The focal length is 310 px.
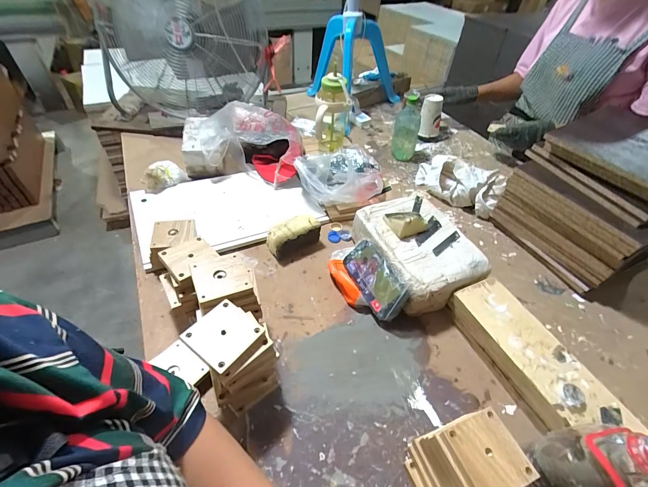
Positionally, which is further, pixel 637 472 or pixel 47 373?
pixel 637 472

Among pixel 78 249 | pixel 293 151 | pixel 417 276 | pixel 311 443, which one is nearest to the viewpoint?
pixel 311 443

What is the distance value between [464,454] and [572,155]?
2.230 ft

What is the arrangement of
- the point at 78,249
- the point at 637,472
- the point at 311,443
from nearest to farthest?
the point at 637,472 → the point at 311,443 → the point at 78,249

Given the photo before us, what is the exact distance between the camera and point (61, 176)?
213.6cm

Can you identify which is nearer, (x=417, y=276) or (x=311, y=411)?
(x=311, y=411)

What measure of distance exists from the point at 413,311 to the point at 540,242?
0.401 meters

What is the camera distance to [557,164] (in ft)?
2.408

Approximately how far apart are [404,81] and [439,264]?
3.549 ft

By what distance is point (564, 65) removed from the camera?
3.000 feet

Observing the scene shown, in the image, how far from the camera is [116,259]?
1.724 meters

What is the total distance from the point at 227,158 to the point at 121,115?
43.9 cm

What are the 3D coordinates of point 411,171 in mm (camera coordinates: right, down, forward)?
(297, -244, 1033)

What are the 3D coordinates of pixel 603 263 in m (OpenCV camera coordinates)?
(0.589, 0.043, 0.644)

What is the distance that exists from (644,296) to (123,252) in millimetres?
2183

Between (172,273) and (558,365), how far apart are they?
0.688 m

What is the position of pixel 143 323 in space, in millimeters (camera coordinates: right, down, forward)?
(-343, 152, 581)

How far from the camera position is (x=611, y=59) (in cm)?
81.5

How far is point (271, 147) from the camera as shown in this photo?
93.3 cm

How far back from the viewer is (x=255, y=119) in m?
0.937

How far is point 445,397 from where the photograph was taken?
554mm

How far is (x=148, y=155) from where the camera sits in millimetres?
972

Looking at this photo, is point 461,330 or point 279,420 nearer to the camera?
point 279,420
